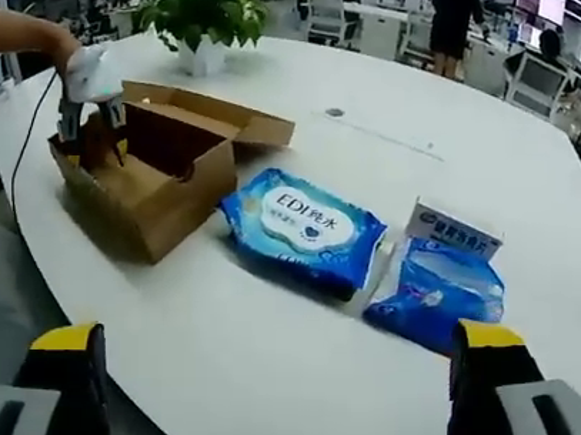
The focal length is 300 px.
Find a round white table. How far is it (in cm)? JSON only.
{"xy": [390, 408], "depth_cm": 20.2}
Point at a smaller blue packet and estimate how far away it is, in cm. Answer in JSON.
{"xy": [436, 294], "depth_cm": 23.6}
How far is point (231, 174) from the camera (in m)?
0.387
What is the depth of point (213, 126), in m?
0.522
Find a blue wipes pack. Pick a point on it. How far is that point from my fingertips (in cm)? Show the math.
Where the fingertips would meet: at (301, 318), depth ~ 12.8 cm
Blue wipes pack: at (301, 227), depth ~ 32.3 cm
Forward = object depth - fingertip depth = 32.3 - 12.8 = 19.5 cm
Right of the fingertips ~ 1.6 cm
Down from the fingertips ~ -2.1 cm
Total distance = sqrt(forward**2 + right**2 + down**2) = sqrt(19.5**2 + 1.6**2 + (-2.1)**2) = 19.7 cm
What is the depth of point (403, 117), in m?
0.622
